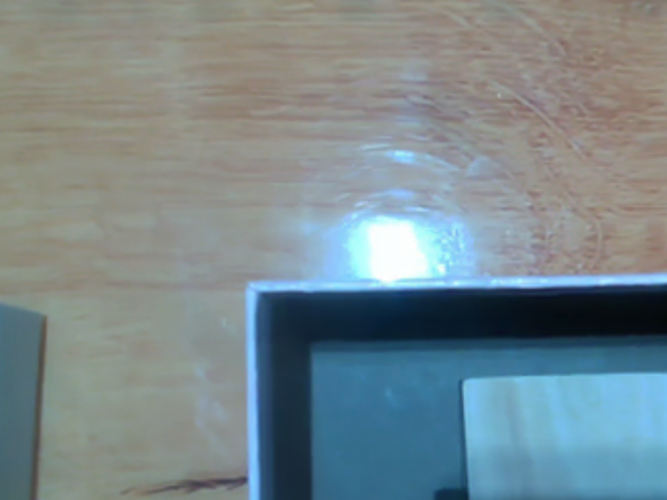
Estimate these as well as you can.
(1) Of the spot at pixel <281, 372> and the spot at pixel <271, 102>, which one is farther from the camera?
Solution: The spot at pixel <271, 102>.
